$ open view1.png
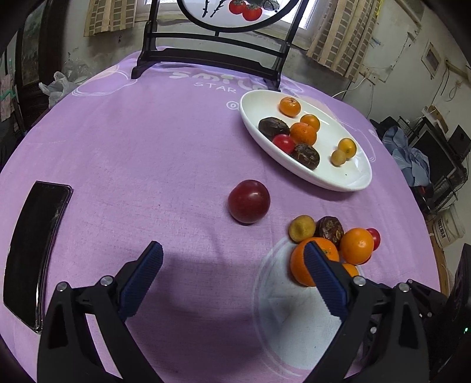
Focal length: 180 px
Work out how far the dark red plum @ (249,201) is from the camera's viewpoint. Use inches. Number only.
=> 5.9
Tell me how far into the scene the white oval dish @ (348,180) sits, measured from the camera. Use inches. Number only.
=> 9.7
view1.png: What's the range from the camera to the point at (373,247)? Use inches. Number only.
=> 6.6
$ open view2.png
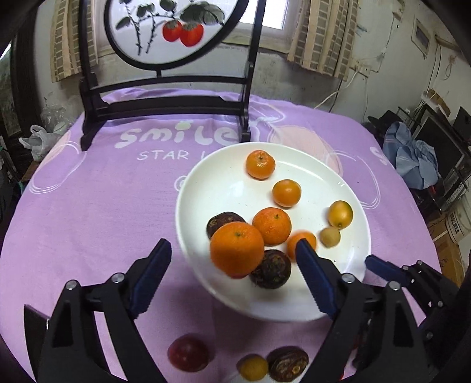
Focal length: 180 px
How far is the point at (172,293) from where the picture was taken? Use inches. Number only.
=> 6.2
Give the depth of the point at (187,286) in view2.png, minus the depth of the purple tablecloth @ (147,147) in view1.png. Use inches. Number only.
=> -1.1
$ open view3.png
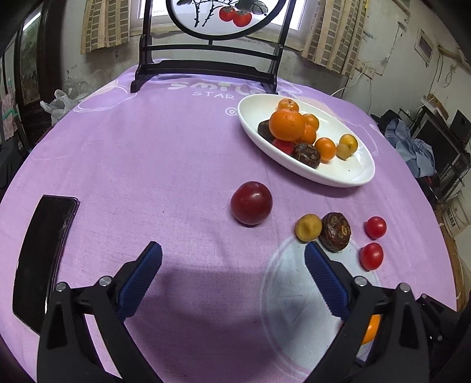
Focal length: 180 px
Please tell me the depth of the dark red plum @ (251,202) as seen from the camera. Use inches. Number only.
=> 6.0
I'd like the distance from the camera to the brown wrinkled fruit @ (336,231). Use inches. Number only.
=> 6.2
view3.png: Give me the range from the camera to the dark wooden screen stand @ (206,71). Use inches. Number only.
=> 15.0
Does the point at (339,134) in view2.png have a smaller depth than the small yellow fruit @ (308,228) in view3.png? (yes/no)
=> no
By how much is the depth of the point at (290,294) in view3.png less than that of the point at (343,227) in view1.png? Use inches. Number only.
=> 2.6
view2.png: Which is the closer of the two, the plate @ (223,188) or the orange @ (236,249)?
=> orange
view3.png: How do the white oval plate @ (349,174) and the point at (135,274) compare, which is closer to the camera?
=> point at (135,274)
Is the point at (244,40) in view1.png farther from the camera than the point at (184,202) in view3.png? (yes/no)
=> yes
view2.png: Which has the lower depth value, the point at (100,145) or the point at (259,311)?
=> point at (259,311)
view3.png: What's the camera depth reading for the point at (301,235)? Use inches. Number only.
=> 6.4
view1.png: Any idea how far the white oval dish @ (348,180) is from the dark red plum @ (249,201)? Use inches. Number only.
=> 7.8
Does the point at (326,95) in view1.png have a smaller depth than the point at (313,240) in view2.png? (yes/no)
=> no
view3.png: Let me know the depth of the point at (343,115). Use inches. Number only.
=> 16.5
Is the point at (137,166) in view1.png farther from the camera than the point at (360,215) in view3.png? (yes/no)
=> no
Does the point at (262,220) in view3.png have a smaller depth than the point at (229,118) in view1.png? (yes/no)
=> yes
